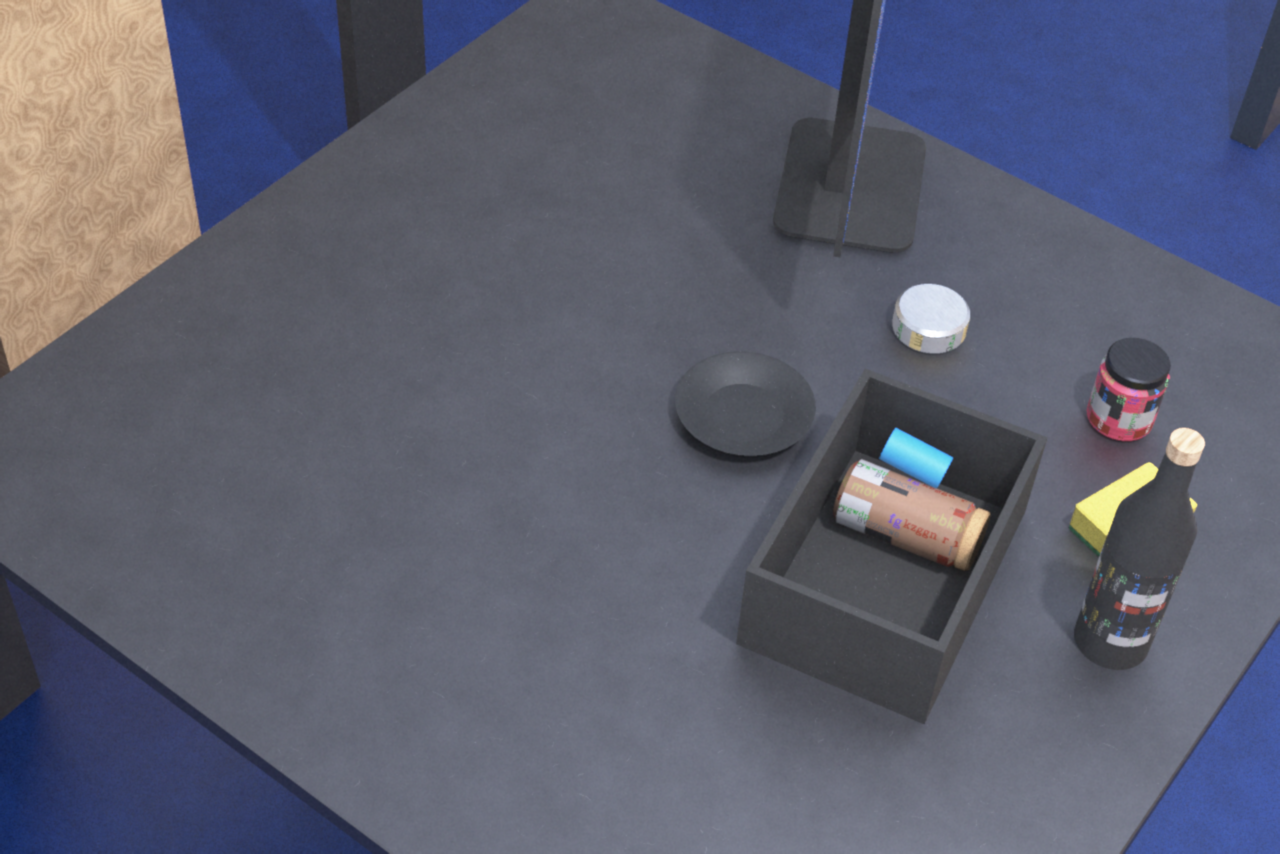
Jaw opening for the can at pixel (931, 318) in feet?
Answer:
0.3 ft
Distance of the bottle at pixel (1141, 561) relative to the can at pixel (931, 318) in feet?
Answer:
1.6 ft
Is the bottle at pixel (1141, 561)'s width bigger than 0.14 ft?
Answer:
yes
